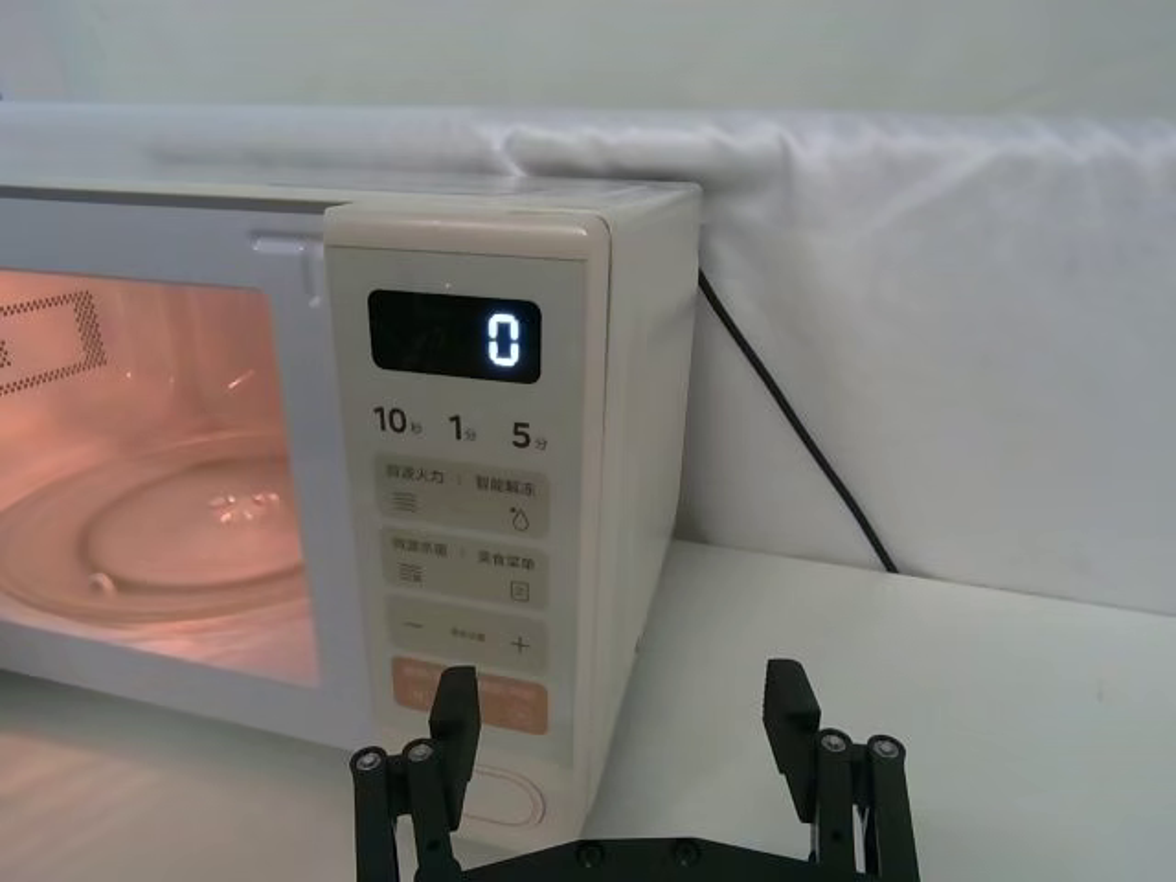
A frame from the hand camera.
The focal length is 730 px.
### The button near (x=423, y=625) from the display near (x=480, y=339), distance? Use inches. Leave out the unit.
4.1

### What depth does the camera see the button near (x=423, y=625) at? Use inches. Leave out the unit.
9.8

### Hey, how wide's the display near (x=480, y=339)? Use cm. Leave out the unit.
2.3

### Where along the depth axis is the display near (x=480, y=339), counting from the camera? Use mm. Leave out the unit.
205

